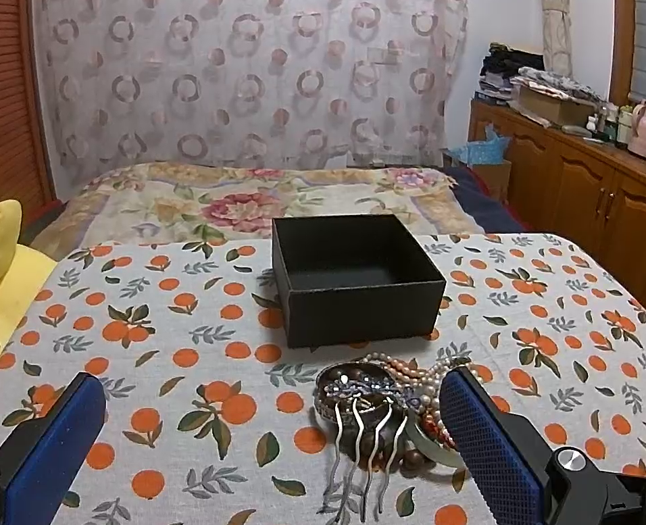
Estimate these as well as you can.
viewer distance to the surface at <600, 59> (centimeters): 159.9
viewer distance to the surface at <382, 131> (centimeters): 223.0
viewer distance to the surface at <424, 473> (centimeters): 23.7
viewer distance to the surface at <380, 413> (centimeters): 25.1
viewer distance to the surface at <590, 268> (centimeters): 47.7
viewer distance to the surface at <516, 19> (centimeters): 199.4
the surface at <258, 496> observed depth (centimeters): 21.6
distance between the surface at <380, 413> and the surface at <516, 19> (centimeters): 259.5
